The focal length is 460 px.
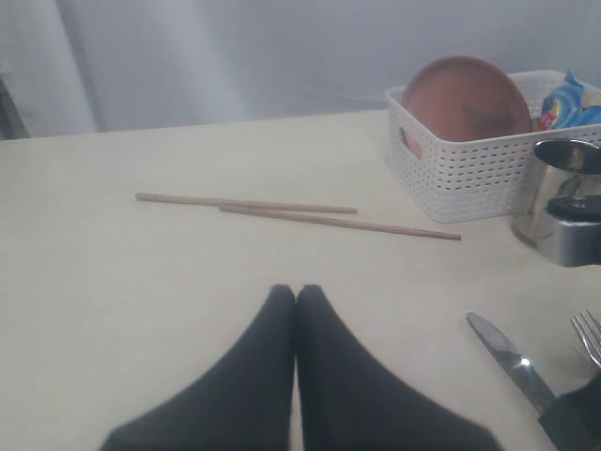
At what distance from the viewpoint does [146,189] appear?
0.532 meters

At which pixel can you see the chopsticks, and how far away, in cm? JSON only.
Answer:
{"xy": [291, 212], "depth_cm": 48.0}

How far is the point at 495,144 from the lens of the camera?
41.5cm

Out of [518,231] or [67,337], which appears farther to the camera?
[518,231]

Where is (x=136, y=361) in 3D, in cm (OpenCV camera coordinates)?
(-11.4, 11.0, 32.8)

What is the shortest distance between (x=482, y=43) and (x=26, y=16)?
0.670 m

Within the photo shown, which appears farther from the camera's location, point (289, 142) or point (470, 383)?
point (289, 142)

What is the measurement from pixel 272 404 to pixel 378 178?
48.7cm

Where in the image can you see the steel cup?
(564, 207)

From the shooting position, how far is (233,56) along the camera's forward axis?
0.703 metres

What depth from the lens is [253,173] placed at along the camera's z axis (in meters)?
0.556

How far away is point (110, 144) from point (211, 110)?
0.174 meters

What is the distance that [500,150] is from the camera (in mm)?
427

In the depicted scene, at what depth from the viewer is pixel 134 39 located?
2.217 feet

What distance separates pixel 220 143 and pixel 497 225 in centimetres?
36.5

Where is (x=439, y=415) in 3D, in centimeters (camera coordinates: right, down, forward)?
(1.8, 2.8, 6.1)

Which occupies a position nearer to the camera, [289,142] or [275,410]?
[275,410]

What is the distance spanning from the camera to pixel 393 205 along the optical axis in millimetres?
486

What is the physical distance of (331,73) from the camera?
28.90 inches
